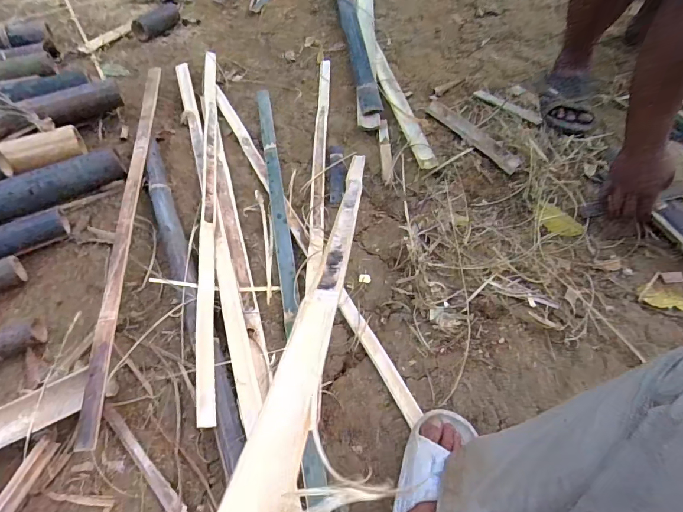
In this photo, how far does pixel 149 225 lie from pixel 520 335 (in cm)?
76.5

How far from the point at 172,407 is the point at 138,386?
0.242 feet

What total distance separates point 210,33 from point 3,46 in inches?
23.74

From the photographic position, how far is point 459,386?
0.638m

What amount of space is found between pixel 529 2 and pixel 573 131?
812mm

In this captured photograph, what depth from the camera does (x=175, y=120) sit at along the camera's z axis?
101.5 cm

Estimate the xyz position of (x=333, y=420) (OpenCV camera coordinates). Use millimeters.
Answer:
(-13, 264, 615)

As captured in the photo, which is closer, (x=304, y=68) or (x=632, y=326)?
(x=632, y=326)

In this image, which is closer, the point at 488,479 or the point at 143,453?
the point at 488,479

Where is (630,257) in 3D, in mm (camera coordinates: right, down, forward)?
(585, 3, 787)

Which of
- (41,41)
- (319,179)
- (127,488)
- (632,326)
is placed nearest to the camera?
(127,488)

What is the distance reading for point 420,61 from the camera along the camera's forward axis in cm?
122.1

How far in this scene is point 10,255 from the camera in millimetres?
751

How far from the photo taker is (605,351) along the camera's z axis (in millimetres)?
648

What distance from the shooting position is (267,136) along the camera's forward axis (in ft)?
3.168

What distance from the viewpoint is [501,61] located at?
1.154 metres

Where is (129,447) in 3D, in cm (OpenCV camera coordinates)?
(-33.2, 30.1, 60.0)

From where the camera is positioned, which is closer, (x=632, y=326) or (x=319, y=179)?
(x=632, y=326)

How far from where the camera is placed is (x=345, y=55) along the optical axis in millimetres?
1243

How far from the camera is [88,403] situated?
23.21 inches

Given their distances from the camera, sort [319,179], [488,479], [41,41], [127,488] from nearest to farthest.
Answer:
1. [488,479]
2. [127,488]
3. [319,179]
4. [41,41]

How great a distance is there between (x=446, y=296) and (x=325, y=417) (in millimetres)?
310

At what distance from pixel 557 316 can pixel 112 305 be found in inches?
31.04
